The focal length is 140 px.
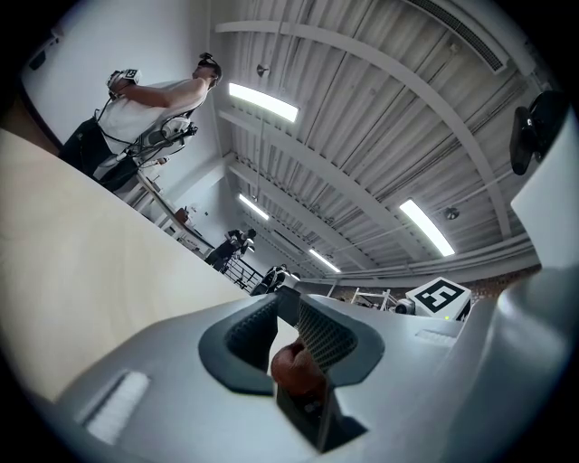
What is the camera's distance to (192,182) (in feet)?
9.794

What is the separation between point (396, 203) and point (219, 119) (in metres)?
4.128

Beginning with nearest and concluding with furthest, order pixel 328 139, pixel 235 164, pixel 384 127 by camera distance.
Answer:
pixel 384 127
pixel 328 139
pixel 235 164

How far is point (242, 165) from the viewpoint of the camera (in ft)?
12.521

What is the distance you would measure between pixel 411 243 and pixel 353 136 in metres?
2.326

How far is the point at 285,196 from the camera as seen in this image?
3.739 meters

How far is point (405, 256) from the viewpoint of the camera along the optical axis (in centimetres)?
267.0

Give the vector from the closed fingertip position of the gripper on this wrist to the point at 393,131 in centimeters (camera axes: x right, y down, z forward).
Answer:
(138.6, -133.7, 116.8)

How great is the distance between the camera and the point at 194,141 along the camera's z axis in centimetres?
242.8

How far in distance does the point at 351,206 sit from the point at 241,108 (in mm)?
3235

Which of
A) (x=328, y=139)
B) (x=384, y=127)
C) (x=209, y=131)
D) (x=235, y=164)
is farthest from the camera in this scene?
(x=235, y=164)

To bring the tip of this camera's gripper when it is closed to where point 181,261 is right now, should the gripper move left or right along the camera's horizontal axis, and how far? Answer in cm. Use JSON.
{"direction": "left", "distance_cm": 33.1}

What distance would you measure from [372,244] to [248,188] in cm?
439.4

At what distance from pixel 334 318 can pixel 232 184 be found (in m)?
5.296

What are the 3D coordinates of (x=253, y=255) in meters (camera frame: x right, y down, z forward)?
(-1.280, 0.995, 5.045)

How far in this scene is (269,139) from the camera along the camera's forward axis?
2.297 meters

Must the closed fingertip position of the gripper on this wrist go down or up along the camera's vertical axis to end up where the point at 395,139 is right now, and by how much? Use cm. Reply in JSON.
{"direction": "up", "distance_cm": 126.2}

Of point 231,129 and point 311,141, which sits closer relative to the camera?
point 311,141

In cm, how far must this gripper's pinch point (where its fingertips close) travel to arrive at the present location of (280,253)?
516.6

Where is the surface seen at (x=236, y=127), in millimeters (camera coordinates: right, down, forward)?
(-1262, -2526, 2809)

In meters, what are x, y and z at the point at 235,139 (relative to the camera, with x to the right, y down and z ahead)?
(-1.400, -2.436, 3.172)

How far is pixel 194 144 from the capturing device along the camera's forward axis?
248.4 centimetres

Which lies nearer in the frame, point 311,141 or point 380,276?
point 311,141

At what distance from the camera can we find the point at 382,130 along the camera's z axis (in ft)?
4.496

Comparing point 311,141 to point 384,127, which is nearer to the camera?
point 384,127

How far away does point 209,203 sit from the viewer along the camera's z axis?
446.2cm

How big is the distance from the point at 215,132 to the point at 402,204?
4.026 metres
